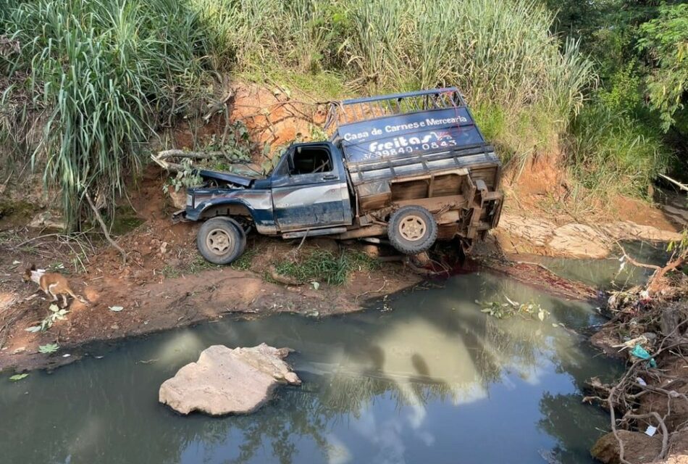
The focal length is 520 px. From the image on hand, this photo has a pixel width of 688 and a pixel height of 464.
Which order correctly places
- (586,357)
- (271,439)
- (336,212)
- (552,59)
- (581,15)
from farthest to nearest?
(581,15), (552,59), (336,212), (586,357), (271,439)

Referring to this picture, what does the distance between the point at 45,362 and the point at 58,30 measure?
476cm

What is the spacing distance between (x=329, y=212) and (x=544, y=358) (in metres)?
3.22

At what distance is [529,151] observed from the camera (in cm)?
1089

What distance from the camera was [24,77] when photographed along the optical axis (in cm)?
755

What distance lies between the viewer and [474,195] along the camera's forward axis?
7.00m

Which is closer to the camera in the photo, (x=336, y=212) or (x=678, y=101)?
(x=336, y=212)

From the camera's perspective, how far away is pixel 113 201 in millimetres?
7480

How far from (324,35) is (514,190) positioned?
5.15 meters

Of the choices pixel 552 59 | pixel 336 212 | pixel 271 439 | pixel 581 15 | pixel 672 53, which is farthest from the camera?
pixel 581 15

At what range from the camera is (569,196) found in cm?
1103

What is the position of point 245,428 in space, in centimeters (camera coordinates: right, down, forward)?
(-88, 175, 460)

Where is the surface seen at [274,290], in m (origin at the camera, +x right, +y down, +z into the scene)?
(-0.95, 0.80, 7.10)

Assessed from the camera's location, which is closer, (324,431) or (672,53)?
(324,431)

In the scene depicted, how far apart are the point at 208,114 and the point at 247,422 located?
564cm

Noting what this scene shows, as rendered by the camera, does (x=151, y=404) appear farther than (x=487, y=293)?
No

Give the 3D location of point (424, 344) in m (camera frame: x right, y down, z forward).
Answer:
(0.94, 1.33, 6.09)

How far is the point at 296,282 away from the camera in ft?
23.8

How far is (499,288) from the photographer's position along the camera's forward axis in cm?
765

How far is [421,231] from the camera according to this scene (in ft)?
22.6

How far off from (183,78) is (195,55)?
2.81 feet

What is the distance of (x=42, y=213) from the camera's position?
7559mm

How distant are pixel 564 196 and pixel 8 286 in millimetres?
10119
